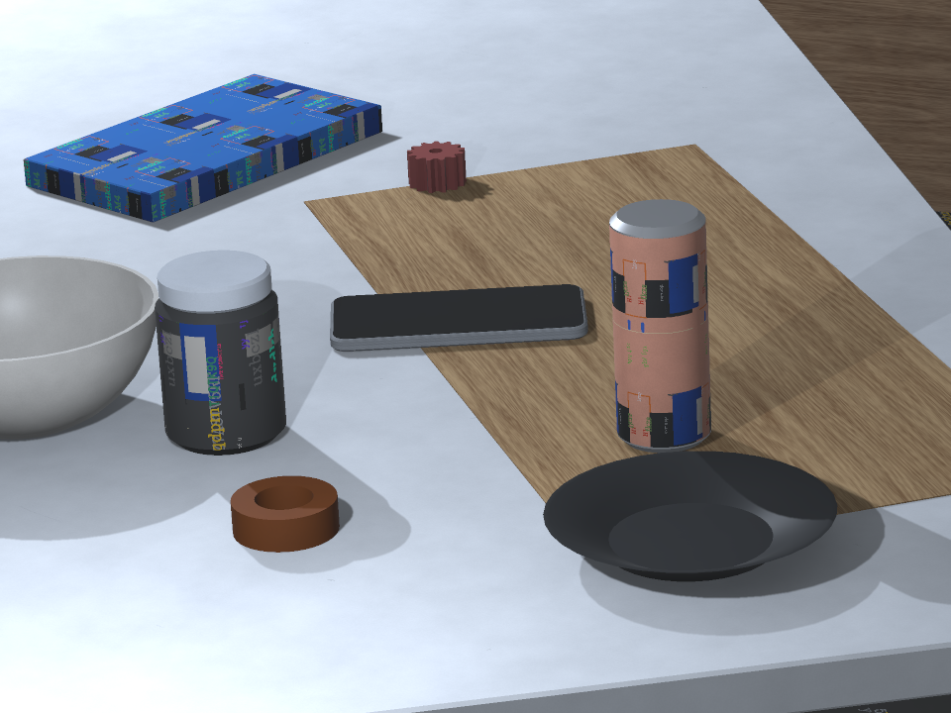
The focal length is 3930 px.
Looking through the camera, the gear at [436, 166] is about 260 centimeters away.
Looking through the camera, point [200, 201] is about 261 centimeters away.
Looking through the camera, the phone at [458, 318] is about 237 centimeters away.
Looking through the camera, the jar at [220, 353] is about 219 centimeters away.
